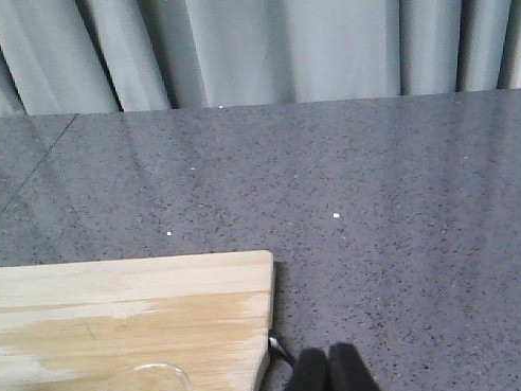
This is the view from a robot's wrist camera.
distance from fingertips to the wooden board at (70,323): 316 millimeters
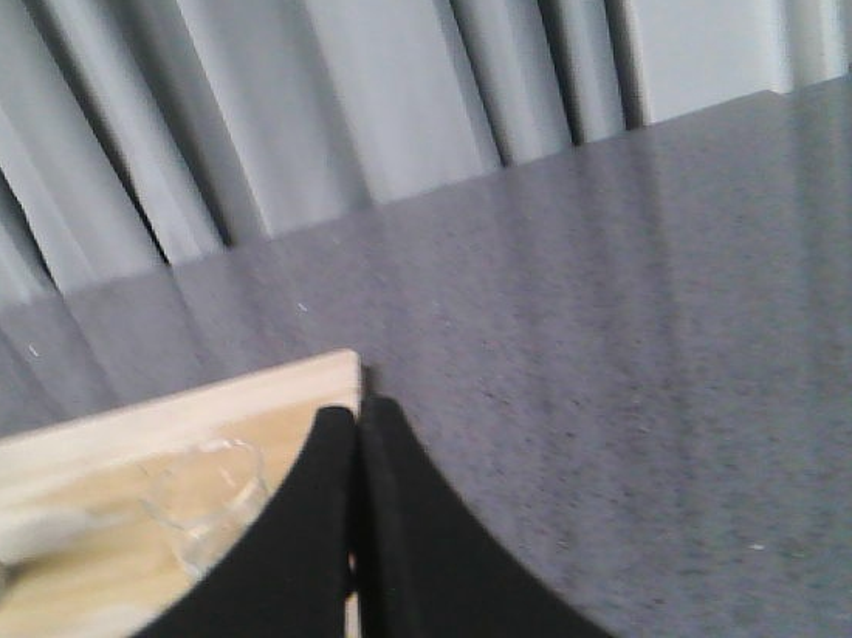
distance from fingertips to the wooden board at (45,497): 391 millimeters
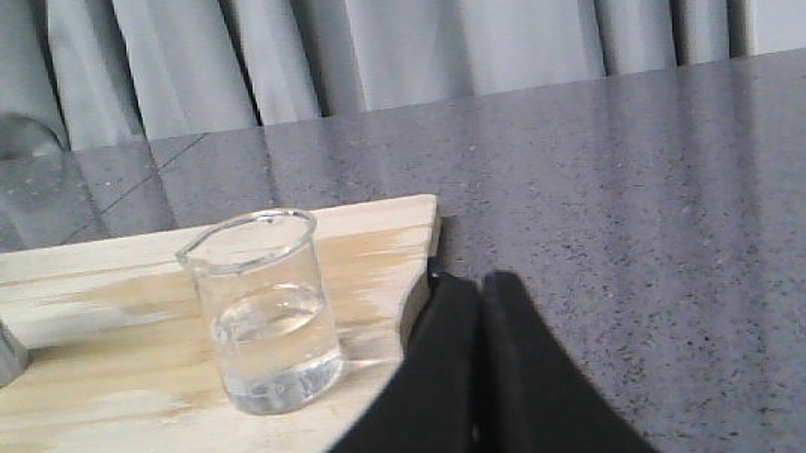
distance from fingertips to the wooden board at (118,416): 227 millimeters
